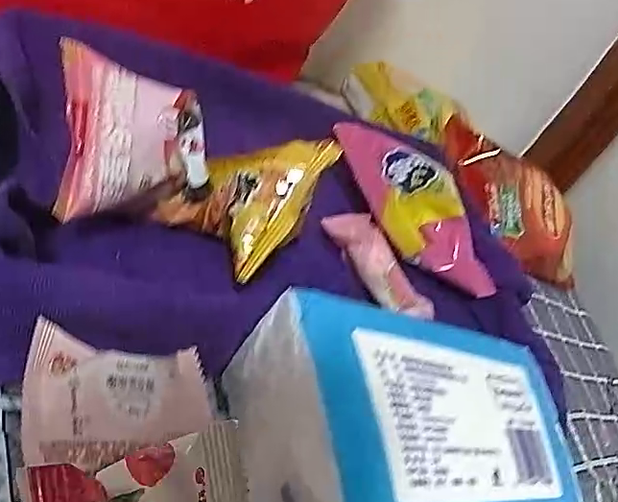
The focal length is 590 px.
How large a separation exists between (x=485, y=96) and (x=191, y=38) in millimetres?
435

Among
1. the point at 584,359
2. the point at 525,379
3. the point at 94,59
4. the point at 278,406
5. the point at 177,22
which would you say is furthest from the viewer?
the point at 584,359

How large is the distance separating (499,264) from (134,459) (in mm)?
334

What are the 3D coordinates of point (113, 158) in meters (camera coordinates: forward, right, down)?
(0.221, -0.073, -0.038)

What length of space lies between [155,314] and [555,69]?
26.63 inches

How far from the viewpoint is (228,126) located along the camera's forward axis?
362mm

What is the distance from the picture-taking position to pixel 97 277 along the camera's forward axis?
0.601 feet

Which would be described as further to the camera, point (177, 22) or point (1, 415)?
point (177, 22)

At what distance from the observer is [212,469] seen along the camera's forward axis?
126mm

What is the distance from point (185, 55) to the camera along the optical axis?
345 mm

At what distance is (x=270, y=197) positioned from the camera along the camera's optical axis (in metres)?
0.255

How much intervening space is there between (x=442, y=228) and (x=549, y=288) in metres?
0.240

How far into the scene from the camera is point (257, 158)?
26.8 cm

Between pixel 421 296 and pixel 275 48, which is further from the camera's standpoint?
pixel 275 48

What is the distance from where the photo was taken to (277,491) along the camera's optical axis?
18.2 cm

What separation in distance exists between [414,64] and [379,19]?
0.249 ft

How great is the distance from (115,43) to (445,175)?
0.215m

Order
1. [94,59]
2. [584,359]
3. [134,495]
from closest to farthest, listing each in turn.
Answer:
[134,495] → [94,59] → [584,359]

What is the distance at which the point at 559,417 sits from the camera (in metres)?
0.339

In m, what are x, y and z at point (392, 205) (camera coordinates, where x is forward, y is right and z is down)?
(0.361, 0.052, -0.029)

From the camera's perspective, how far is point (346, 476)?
0.162 m

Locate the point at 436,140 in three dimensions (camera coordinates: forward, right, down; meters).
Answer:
(0.499, 0.113, -0.097)

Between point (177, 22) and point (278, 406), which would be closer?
point (278, 406)
